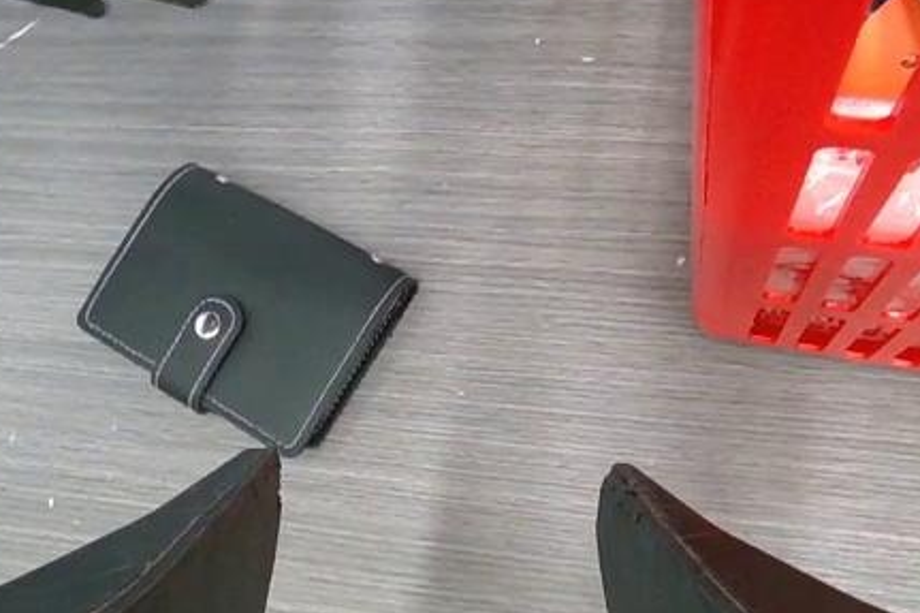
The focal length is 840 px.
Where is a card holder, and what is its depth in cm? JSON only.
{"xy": [255, 315], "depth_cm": 30.0}
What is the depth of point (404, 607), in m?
0.282
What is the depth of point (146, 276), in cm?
31.1
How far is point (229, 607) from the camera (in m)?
0.117
